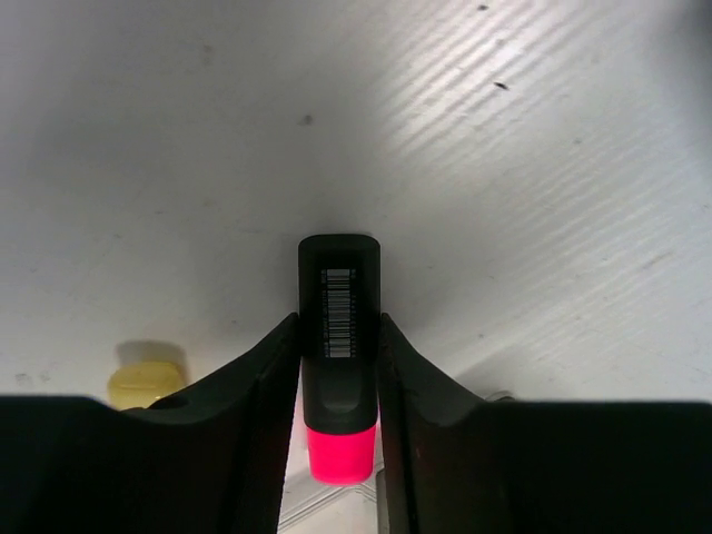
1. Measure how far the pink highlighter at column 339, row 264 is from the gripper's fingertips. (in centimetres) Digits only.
3.2
